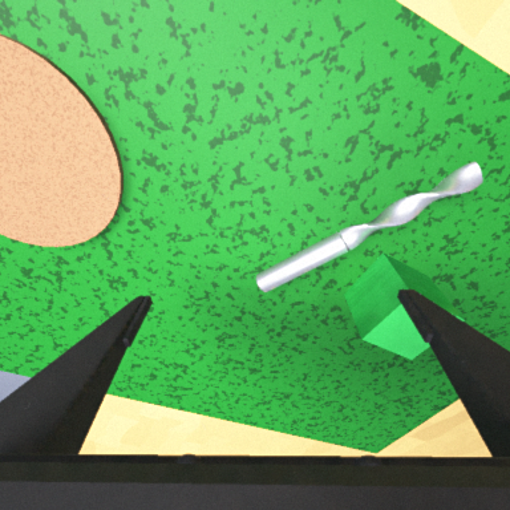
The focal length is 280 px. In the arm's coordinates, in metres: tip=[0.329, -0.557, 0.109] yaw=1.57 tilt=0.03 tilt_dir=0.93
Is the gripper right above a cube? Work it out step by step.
Cube: pixel (385, 308)
Spot straight below the gripper: (268, 243)
Gap right in the image ≈ 0.059 m
Gap up in the image ≈ -0.023 m
Image right, in the arm's axes = (cos(yaw), sin(yaw)) = (cos(1.57), sin(1.57)) = (0.001, 1.000)
Image up, in the arm's axes = (-sin(yaw), cos(yaw)) = (-1.000, 0.001)
Move = gap right * image right + gap up * image up = 0.059 * (0.001, 1.000) + (-0.023) * (-1.000, 0.001) = (0.023, 0.059) m
New position = tip + move = (0.329, -0.557) + (0.023, 0.059) = (0.352, -0.498) m
Distance to move = sqrt(0.023^2 + 0.059^2) = 0.063 m
Lined up (within 0.02 m)? 0.063 >= 0.02, so no
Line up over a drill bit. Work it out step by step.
Drill bit: pixel (356, 234)
Spot straight below the gripper: (268, 243)
Gap right in the image ≈ 0.046 m
Gap up in the image ≈ 0.008 m
Image right, in the arm's axes = (cos(yaw), sin(yaw)) = (cos(1.57), sin(1.57)) = (0.001, 1.000)
Image up, in the arm's axes = (-sin(yaw), cos(yaw)) = (-1.000, 0.001)
Move = gap right * image right + gap up * image up = 0.046 * (0.001, 1.000) + 0.008 * (-1.000, 0.001) = (-0.008, 0.046) m
New position = tip + move = (0.329, -0.557) + (-0.008, 0.046) = (0.321, -0.511) m
Distance to move = sqrt((-0.008)^2 + 0.046^2) = 0.047 m
Lined up to begin with (within 0.02 m)? 0.047 >= 0.02, so no
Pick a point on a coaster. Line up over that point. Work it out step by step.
Coaster: pixel (12, 138)
Spot straight below the gripper: (268, 243)
Gap right in the image ≈ -0.115 m
Gap up in the image ≈ 0.065 m
Image right, in the arm's axes = (cos(yaw), sin(yaw)) = (cos(1.57), sin(1.57)) = (0.001, 1.000)
Image up, in the arm's axes = (-sin(yaw), cos(yaw)) = (-1.000, 0.001)
Move = gap right * image right + gap up * image up = -0.115 * (0.001, 1.000) + 0.065 * (-1.000, 0.001) = (-0.065, -0.115) m
New position = tip + move = (0.329, -0.557) + (-0.065, -0.115) = (0.264, -0.672) m
Distance to move = sqrt((-0.065)^2 + (-0.115)^2) = 0.132 m
Lined up to begin with (within 0.02 m)? 0.132 >= 0.02, so no
